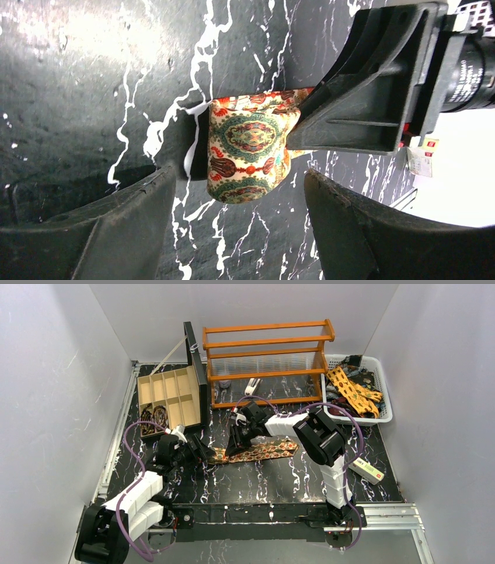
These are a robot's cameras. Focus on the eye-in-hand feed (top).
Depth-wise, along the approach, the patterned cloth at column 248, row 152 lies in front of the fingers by 0.5 inches.
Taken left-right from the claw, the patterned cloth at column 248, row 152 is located 0.2 inches right.
